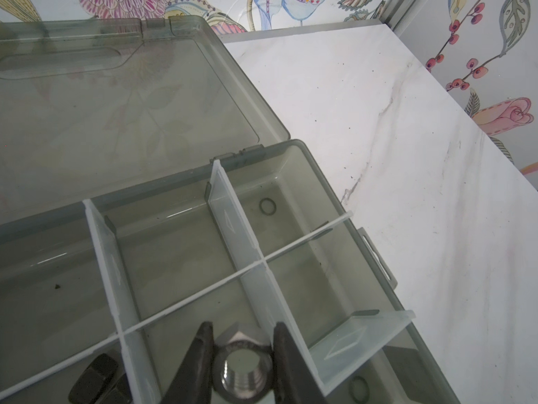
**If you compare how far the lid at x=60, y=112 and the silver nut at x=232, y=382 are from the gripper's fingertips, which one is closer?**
the silver nut

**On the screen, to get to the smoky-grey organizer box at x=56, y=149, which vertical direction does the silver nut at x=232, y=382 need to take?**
up

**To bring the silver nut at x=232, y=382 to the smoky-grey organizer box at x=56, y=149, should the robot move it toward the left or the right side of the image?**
left

